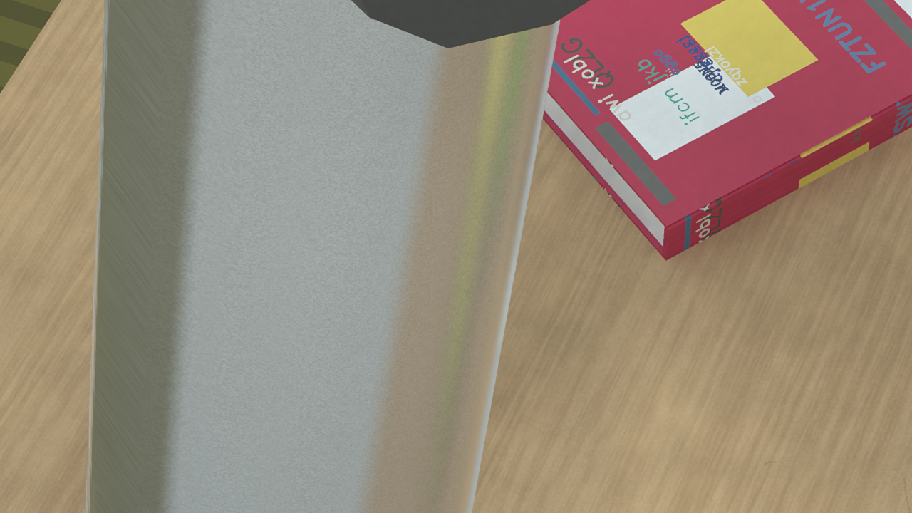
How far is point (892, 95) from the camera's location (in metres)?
1.06

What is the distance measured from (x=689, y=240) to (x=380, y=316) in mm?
539

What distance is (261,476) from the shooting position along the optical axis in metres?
0.54

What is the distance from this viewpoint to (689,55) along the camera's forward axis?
3.517 ft

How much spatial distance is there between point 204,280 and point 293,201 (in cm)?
2.6

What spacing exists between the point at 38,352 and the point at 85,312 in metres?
0.02

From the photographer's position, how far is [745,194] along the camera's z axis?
1.04m

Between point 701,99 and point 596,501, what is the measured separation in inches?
5.77

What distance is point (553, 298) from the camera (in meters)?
1.03

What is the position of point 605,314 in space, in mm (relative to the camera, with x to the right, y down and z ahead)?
(46, 18, 1031)

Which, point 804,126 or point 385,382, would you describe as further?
point 804,126

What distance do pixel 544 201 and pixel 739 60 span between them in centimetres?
7.9

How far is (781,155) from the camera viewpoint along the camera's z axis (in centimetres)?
104.7

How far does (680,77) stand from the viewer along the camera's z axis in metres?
1.07

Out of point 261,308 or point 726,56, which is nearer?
point 261,308

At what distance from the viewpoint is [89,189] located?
106.2 centimetres

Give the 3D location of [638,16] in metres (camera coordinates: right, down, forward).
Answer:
(0.059, -0.078, 1.082)

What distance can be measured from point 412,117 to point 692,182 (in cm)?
56.8

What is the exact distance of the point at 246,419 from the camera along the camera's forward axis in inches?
20.78

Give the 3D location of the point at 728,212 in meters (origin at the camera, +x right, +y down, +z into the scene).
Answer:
(0.086, -0.014, 1.045)

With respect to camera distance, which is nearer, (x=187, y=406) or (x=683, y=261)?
(x=187, y=406)
